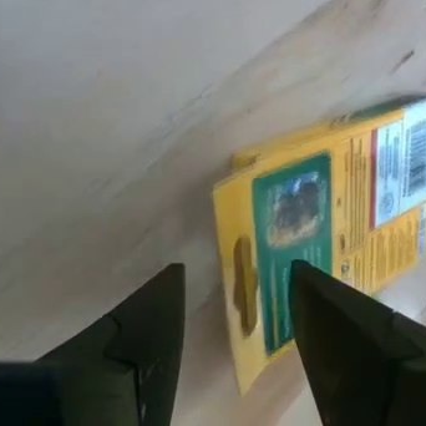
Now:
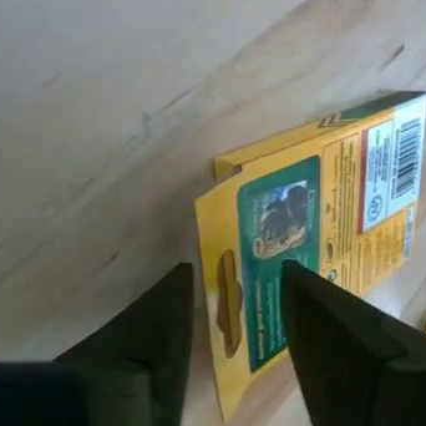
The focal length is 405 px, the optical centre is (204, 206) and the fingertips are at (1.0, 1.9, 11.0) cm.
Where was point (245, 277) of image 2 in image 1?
[260, 262]
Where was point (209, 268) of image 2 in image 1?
[226, 251]
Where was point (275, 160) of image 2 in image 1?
[287, 154]
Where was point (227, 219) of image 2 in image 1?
[242, 208]
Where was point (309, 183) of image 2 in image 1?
[320, 177]
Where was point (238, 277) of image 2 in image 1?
[253, 261]
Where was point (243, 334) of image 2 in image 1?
[259, 315]
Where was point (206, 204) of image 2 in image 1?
[222, 194]
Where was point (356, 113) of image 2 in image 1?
[366, 113]
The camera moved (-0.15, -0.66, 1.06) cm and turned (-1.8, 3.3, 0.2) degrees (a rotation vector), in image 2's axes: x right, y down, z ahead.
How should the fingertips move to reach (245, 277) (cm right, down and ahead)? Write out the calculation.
Match in image 1: (260, 262)
Lens distortion: small
Without the rotation = (260, 262) rotated by (1.8, -3.3, -0.2) degrees = (236, 249)
Disparity in y = 249 - 277 = -28 px
Pixels from centre = 249 - 206 = 43 px
Depth = (focal length * move down - pixels from centre * move ahead) / disparity = (405 * (-0.66) - 43 * 1.06) / (-28) = (-267.3 - 45.58) / (-28) = -312.88 / (-28) = 11.2 cm
Right of the camera = (x - centre x) * depth / focal length = (245 - 204) * 11.2 / 405 = 1.1 cm
Down from the camera = (y - centre y) * depth / focal length = (277 - 206) * 11.2 / 405 = 2.0 cm
From the fingertips = (right, down, depth) - fingertips = (1.1, 2.0, 11.2) - (1.0, 1.9, 11.0) = (0.1, 0.1, 0.2) cm
Between the fingers? yes
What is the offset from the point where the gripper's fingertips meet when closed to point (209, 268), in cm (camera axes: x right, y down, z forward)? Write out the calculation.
Match in image 1: (226, 251)
Lens distortion: small
Without the rotation = (226, 251) rotated by (1.8, -3.3, -0.2) degrees = (203, 238)
Disparity in y = 238 - 268 = -30 px
Pixels from centre = 238 - 206 = 32 px
Depth = (focal length * move down - pixels from centre * move ahead) / disparity = (405 * (-0.66) - 32 * 1.06) / (-30) = (-267.3 - 33.92) / (-30) = -301.22 / (-30) = 10.0 cm
Right of the camera = (x - centre x) * depth / focal length = (209 - 204) * 10.0 / 405 = 0.1 cm
Down from the camera = (y - centre y) * depth / focal length = (268 - 206) * 10.0 / 405 = 1.5 cm
From the fingertips = (right, down, depth) - fingertips = (0.1, 1.5, 10.0) - (1.0, 1.9, 11.0) = (-0.9, -0.4, -1.0) cm
Between the fingers? yes
